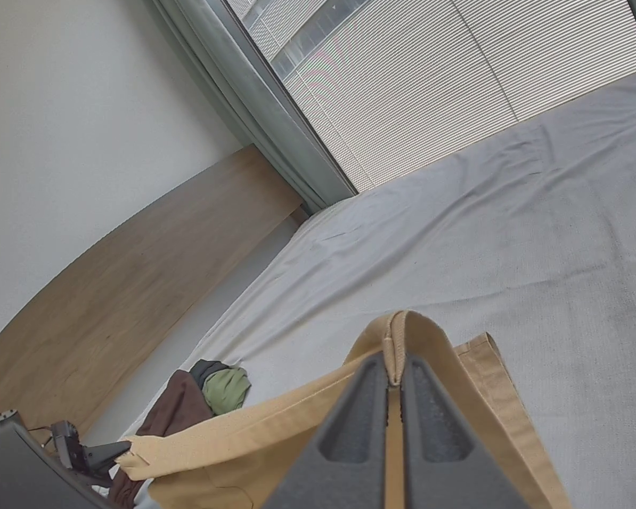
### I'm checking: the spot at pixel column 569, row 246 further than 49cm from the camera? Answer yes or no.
No.

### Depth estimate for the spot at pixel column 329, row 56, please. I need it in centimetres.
95.3cm.

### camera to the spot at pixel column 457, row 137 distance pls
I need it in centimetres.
86.6cm.

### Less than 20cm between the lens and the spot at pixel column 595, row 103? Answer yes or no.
No.

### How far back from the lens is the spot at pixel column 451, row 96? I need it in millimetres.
788mm.

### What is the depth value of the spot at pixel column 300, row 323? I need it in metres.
0.580m.

